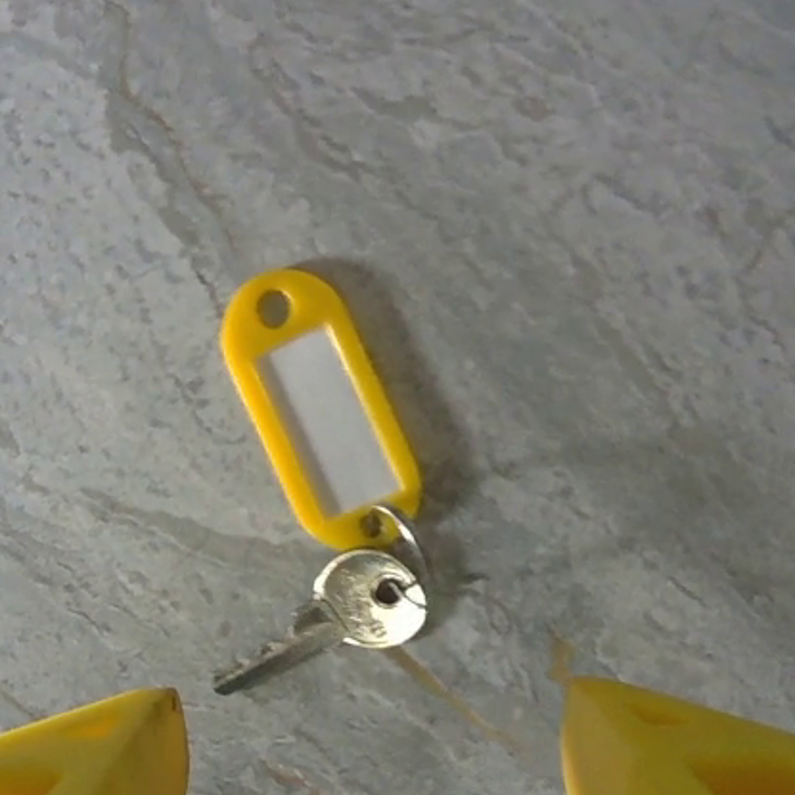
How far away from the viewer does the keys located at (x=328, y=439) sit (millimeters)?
125mm
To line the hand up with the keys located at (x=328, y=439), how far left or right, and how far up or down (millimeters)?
left: 7mm, up: 18mm
